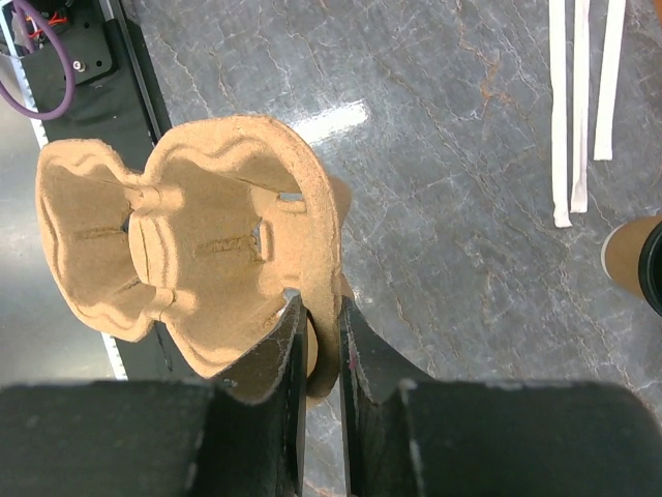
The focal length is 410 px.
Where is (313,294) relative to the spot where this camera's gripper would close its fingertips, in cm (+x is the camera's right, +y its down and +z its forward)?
(-0.3, -0.7, -2.5)

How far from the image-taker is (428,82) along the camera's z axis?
36.9cm

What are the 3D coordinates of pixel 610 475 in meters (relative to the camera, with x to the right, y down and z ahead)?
(0.021, 0.017, 0.030)

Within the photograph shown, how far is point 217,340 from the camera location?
0.179m

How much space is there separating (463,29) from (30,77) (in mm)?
445

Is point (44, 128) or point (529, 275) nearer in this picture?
point (529, 275)

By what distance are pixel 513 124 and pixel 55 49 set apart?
1.519 feet

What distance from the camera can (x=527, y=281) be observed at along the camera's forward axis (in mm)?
370

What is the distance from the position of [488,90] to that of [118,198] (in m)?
0.316

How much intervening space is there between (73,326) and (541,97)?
20.88 inches

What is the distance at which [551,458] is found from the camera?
30 mm

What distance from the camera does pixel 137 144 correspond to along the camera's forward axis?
0.419 meters

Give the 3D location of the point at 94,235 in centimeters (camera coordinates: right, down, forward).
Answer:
(-14.2, -0.9, 24.4)

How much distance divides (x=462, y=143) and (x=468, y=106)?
0.033 m

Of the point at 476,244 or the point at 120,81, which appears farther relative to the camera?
the point at 120,81

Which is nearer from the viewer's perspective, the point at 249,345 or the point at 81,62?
the point at 249,345

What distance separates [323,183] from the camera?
0.374ft

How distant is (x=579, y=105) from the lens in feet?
1.146

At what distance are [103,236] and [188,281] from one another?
0.103 metres

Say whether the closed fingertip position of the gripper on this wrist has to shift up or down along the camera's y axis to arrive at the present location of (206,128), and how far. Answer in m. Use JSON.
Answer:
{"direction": "up", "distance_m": 0.062}

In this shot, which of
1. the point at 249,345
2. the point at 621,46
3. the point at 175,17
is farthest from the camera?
the point at 175,17

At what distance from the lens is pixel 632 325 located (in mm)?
359

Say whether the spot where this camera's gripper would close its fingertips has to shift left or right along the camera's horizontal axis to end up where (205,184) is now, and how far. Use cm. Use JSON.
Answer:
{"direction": "left", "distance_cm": 5.3}

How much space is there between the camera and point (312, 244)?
4.68 inches

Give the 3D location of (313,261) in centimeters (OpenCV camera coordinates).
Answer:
(-0.4, 0.4, 12.0)

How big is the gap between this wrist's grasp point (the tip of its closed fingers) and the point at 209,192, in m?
0.077

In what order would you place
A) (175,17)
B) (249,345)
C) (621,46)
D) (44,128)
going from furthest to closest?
(44,128), (175,17), (621,46), (249,345)
